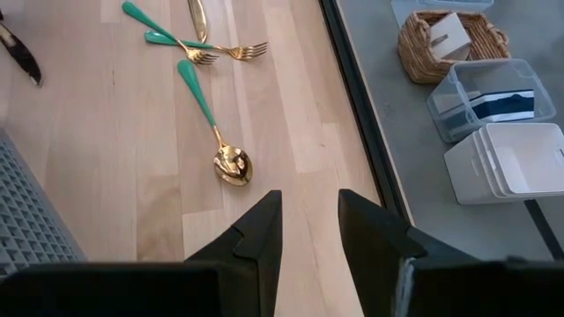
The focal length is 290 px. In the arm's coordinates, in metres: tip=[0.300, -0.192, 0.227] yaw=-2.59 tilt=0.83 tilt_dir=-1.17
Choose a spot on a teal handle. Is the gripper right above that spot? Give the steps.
Teal handle: at (187, 70)
Going straight down, the gripper lands at: (255, 264)
Offset right in the picture ≈ -0.104 m
Offset up in the picture ≈ 0.243 m
Picture right, in the arm's axes = (cos(yaw), sin(yaw)) = (cos(-2.59), sin(-2.59)) = (-0.852, -0.524)
Picture up, in the arm's axes = (-sin(yaw), cos(yaw)) = (0.524, -0.852)
Move = offset right * picture right + offset up * picture up = -0.104 * (-0.852, -0.524) + 0.243 * (0.524, -0.852) = (0.216, -0.153) m
New position = tip + move = (0.300, -0.192) + (0.216, -0.153) = (0.516, -0.345) m
Length of the move = sqrt(0.216^2 + (-0.153)^2) = 0.265 m
Lined up (within 0.02 m)? 0.265 >= 0.02, so no
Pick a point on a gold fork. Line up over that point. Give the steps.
Gold fork: at (243, 53)
Going straight down, the gripper lands at: (255, 264)
Offset right in the picture ≈ -0.031 m
Offset up in the picture ≈ 0.284 m
Picture right, in the arm's axes = (cos(yaw), sin(yaw)) = (cos(-2.59), sin(-2.59)) = (-0.852, -0.524)
Picture up, in the arm's axes = (-sin(yaw), cos(yaw)) = (0.524, -0.852)
Move = offset right * picture right + offset up * picture up = -0.031 * (-0.852, -0.524) + 0.284 * (0.524, -0.852) = (0.175, -0.226) m
New position = tip + move = (0.300, -0.192) + (0.175, -0.226) = (0.475, -0.418) m
Length of the move = sqrt(0.175^2 + (-0.226)^2) = 0.286 m
Lined up already (within 0.02 m)? 0.286 >= 0.02, so no
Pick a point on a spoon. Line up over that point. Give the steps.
Spoon: at (232, 161)
Going straight down, the gripper lands at: (255, 264)
Offset right in the picture ≈ -0.034 m
Offset up in the picture ≈ 0.111 m
Picture right, in the arm's axes = (cos(yaw), sin(yaw)) = (cos(-2.59), sin(-2.59)) = (-0.852, -0.524)
Picture up, in the arm's axes = (-sin(yaw), cos(yaw)) = (0.524, -0.852)
Move = offset right * picture right + offset up * picture up = -0.034 * (-0.852, -0.524) + 0.111 * (0.524, -0.852) = (0.087, -0.077) m
New position = tip + move = (0.300, -0.192) + (0.087, -0.077) = (0.387, -0.269) m
Length of the move = sqrt(0.087^2 + (-0.077)^2) = 0.116 m
Lined up already (within 0.02 m)? 0.116 >= 0.02, so no
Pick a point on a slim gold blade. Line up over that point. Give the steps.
Slim gold blade: at (198, 14)
Going straight down, the gripper lands at: (255, 264)
Offset right in the picture ≈ -0.103 m
Offset up in the picture ≈ 0.350 m
Picture right, in the arm's axes = (cos(yaw), sin(yaw)) = (cos(-2.59), sin(-2.59)) = (-0.852, -0.524)
Picture up, in the arm's axes = (-sin(yaw), cos(yaw)) = (0.524, -0.852)
Move = offset right * picture right + offset up * picture up = -0.103 * (-0.852, -0.524) + 0.350 * (0.524, -0.852) = (0.271, -0.244) m
New position = tip + move = (0.300, -0.192) + (0.271, -0.244) = (0.571, -0.436) m
Length of the move = sqrt(0.271^2 + (-0.244)^2) = 0.365 m
Lined up already (within 0.02 m)? 0.365 >= 0.02, so no
